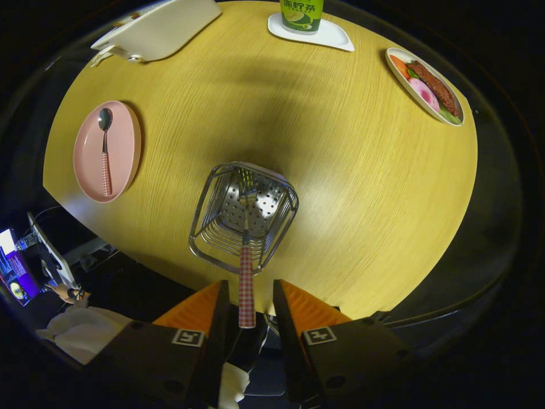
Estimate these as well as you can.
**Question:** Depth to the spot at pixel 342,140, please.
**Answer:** 0.223 meters from the camera.

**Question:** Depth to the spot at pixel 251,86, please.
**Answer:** 0.206 meters from the camera.

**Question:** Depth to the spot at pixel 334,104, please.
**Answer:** 0.209 meters from the camera.

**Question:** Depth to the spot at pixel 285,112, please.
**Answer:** 0.216 meters from the camera.

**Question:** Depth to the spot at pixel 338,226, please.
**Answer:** 0.255 meters from the camera.

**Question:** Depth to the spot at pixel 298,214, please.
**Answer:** 0.253 meters from the camera.

